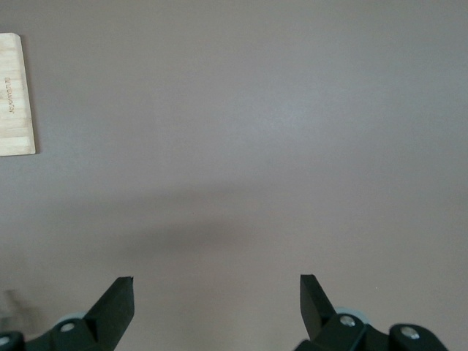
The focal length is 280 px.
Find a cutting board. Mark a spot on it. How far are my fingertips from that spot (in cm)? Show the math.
Where the fingertips would meet: pixel (217, 279), depth ≈ 16.4 cm
Cutting board: pixel (17, 137), depth ≈ 57.1 cm
Forward = object depth - fingertip depth = 57.1 - 16.4 = 40.7 cm
Right of the fingertips ≈ -43.5 cm
Down from the fingertips ≈ -14.0 cm
Straight-line distance = √(forward² + right² + down²) = √(40.7² + (-43.5)² + (-14.0)²) = 61.2 cm
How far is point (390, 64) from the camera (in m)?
0.554
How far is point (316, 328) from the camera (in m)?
0.122
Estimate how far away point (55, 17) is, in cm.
56.0
